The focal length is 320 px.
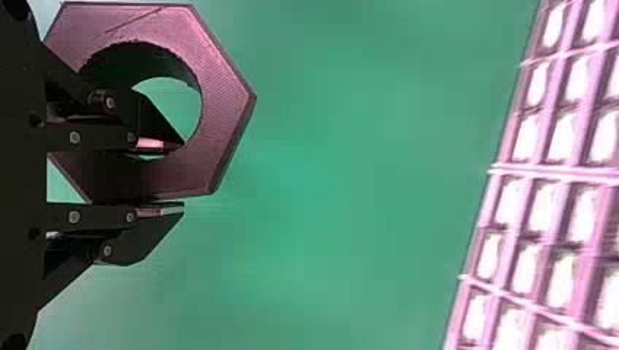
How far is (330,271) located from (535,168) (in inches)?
11.77

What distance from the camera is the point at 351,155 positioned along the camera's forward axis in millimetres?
378

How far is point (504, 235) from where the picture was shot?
16.31 inches

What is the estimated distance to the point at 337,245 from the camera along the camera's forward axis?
0.382m

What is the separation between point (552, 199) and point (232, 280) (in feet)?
1.288

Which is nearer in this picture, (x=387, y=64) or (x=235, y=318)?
(x=235, y=318)

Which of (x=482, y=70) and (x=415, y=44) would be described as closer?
(x=415, y=44)

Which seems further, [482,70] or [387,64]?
[482,70]

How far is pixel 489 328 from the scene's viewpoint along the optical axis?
1.304 ft

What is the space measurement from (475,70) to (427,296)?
1.050 ft

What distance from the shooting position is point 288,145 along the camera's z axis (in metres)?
0.353

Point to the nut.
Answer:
(219, 110)

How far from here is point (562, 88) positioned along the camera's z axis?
408 millimetres

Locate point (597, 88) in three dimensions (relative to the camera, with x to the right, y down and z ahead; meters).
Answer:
(0.345, -0.108, 0.375)

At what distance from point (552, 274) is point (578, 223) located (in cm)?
6.5

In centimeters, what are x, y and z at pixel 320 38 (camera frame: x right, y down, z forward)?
(1.1, -16.0, 36.0)

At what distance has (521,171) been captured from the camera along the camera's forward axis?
421mm

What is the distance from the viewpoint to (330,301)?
15.25 inches
